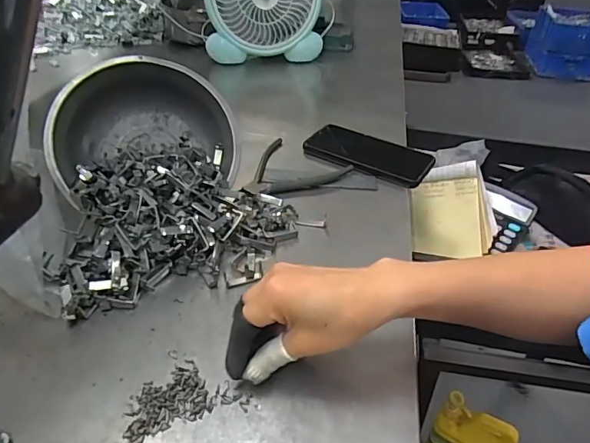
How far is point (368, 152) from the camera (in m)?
0.579
